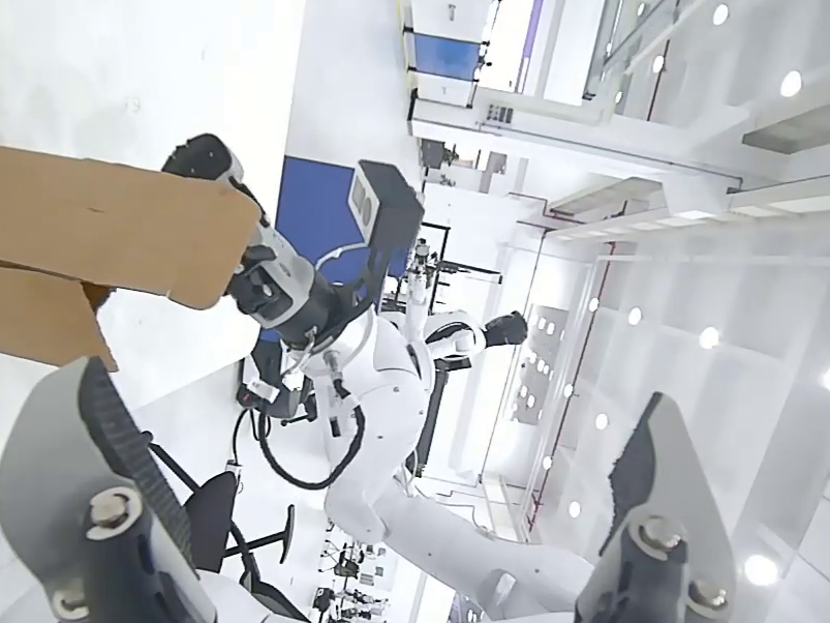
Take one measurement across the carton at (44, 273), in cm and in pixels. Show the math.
Real size ≈ 11.1 cm
Opposite edges: (29, 360), (65, 158)
Apparent size = √((65 - 29)² + (360 - 158)²) = 205 px
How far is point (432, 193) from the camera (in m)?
6.60
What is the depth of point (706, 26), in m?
5.25
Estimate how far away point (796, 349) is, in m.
4.44
